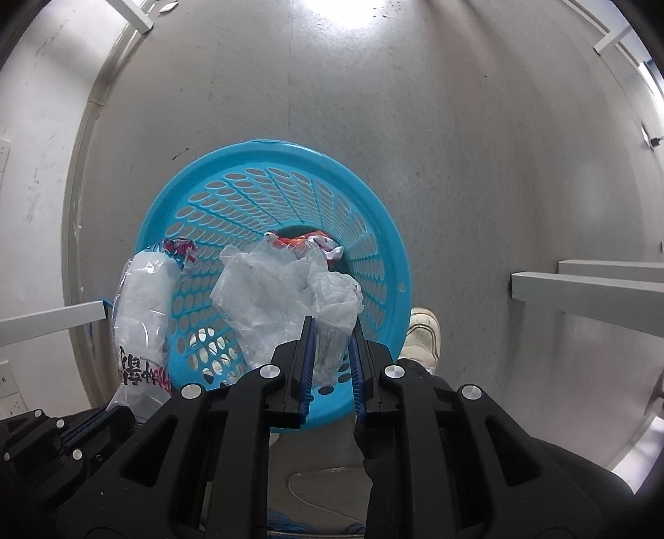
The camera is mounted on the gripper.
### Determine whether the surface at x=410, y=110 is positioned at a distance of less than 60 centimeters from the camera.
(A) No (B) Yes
(B) Yes

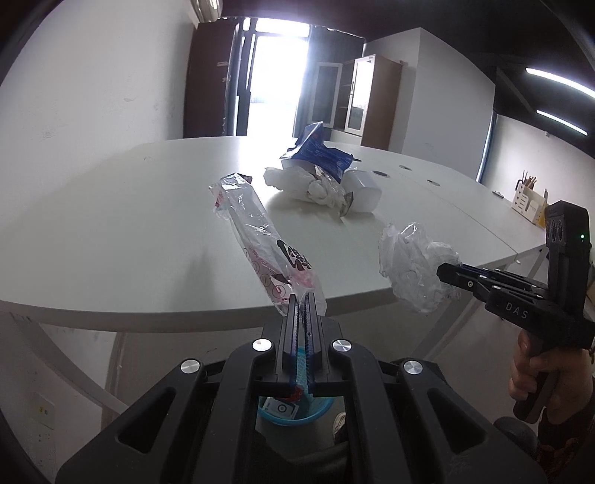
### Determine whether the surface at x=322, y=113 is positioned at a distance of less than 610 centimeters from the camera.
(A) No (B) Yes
(B) Yes

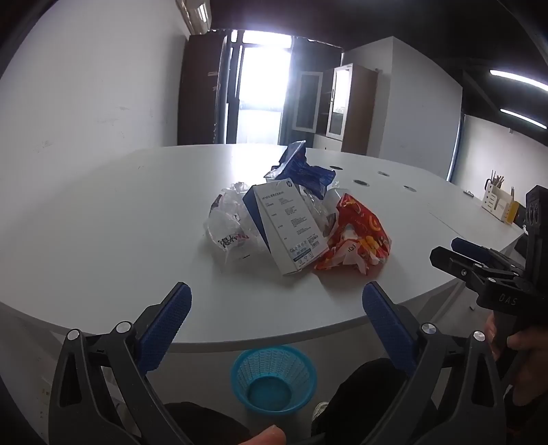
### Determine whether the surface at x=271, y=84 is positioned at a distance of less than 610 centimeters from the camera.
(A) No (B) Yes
(B) Yes

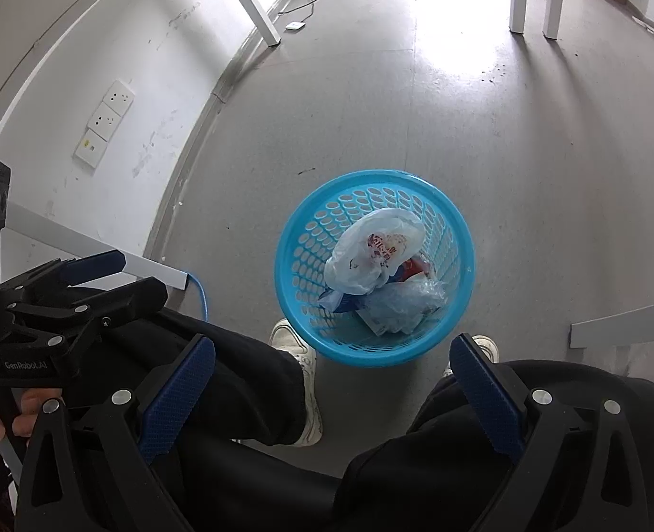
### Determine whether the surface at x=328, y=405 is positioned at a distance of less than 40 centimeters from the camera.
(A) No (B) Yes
(A) No

